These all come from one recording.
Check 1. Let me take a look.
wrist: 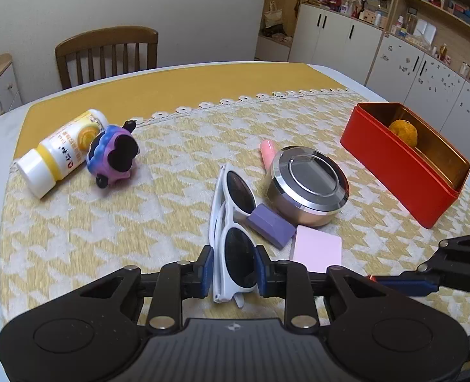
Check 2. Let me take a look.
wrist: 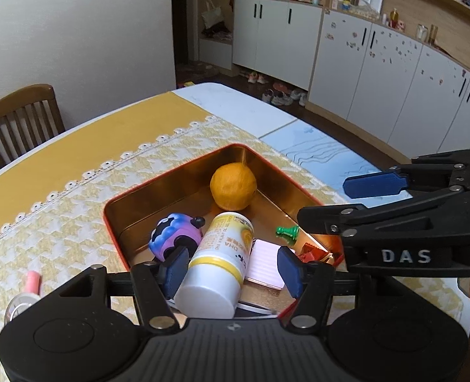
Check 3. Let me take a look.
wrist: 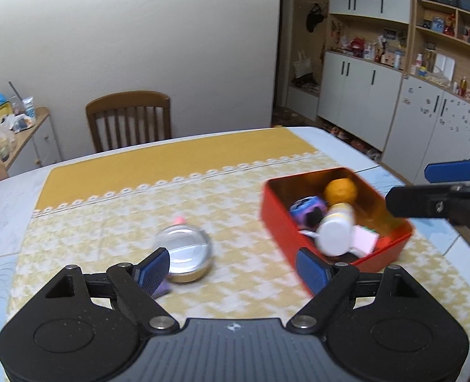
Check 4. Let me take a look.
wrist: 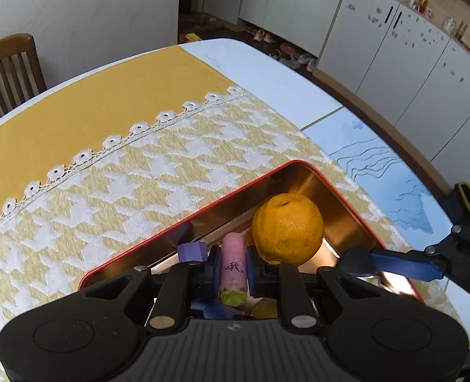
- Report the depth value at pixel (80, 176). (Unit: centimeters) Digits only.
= 20.7
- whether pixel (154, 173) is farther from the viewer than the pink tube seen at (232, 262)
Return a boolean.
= true
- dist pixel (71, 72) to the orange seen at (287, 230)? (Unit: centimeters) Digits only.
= 111.1
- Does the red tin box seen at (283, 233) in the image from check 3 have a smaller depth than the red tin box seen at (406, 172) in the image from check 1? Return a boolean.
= false
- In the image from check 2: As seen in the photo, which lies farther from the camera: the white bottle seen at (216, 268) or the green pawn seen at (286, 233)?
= green pawn
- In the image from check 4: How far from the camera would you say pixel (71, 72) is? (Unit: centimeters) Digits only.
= 77.5
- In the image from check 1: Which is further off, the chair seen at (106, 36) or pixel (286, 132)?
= chair seen at (106, 36)
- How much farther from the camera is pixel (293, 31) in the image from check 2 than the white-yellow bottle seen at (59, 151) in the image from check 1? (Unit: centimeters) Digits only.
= 154.0
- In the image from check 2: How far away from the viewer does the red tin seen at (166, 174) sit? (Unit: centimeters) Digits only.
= 25.4
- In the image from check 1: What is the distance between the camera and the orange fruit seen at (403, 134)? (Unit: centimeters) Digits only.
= 28.9
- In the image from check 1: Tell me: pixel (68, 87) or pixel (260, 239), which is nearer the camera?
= pixel (260, 239)
